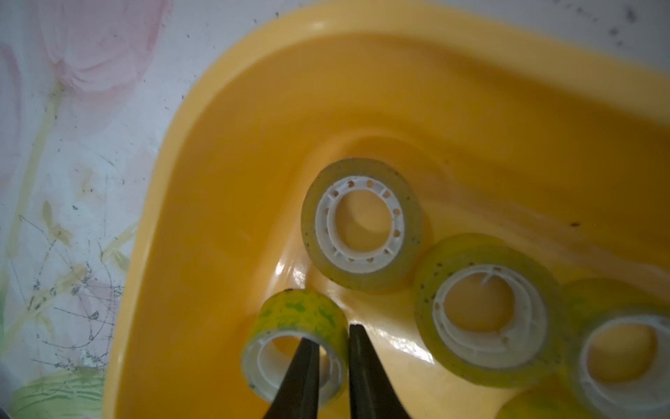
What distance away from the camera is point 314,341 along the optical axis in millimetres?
82

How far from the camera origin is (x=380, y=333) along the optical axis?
11.5 cm

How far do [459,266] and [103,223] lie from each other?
0.217 m

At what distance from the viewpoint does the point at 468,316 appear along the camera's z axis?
0.100 metres

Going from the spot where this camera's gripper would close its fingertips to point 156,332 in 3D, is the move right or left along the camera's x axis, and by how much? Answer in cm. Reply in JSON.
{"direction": "left", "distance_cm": 6.2}

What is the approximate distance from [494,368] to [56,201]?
28.2 centimetres

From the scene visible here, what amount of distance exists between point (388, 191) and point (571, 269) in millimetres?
74

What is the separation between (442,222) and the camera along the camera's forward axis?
9.8cm

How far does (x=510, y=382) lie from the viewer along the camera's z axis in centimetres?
8.3

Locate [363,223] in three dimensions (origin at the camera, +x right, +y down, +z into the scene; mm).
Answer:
(15, 7, 108)

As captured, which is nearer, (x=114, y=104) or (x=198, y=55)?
(x=198, y=55)

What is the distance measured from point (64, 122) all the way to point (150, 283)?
17.0 cm

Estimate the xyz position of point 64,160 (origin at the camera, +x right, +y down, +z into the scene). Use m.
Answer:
(-0.188, -0.030, 0.165)

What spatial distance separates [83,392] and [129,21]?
0.263 meters

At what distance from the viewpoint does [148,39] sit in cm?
13.4

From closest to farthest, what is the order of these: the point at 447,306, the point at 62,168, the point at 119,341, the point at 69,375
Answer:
the point at 119,341 → the point at 447,306 → the point at 62,168 → the point at 69,375

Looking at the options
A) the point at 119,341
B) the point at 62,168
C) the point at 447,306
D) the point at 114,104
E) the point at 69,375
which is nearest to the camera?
the point at 119,341

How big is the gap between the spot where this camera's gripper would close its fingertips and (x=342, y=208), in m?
0.051

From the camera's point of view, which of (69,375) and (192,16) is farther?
(69,375)

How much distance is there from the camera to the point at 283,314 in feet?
0.281

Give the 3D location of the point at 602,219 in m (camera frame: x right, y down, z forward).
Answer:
(0.096, 0.004, 0.083)

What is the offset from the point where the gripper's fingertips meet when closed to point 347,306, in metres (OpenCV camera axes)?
(0.008, -0.004, 0.023)

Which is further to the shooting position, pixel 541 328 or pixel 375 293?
pixel 375 293

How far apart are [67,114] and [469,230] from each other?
253 millimetres

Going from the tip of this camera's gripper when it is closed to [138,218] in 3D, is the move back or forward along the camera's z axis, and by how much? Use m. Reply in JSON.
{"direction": "forward", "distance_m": 0.056}

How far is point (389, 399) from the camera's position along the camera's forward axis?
6.0 cm

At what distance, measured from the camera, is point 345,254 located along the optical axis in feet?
0.319
